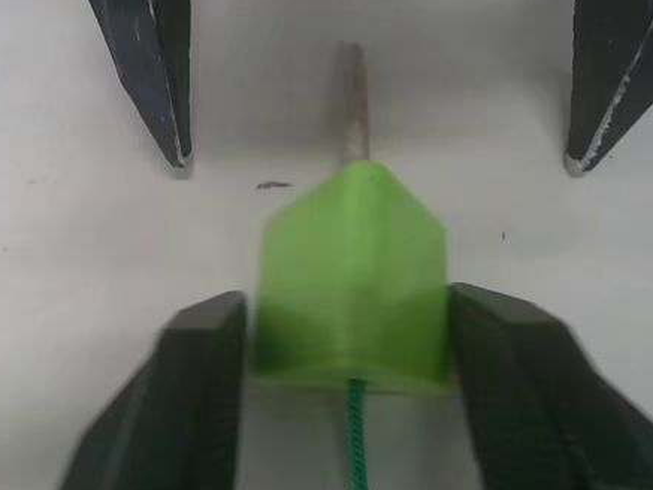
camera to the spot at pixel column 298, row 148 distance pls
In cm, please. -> 11.4
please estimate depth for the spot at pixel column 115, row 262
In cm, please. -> 10.5
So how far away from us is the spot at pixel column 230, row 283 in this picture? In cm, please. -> 10.4
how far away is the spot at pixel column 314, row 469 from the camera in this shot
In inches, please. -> 3.7
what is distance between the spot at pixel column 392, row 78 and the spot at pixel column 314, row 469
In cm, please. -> 7.6
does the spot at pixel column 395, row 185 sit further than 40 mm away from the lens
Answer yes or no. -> yes
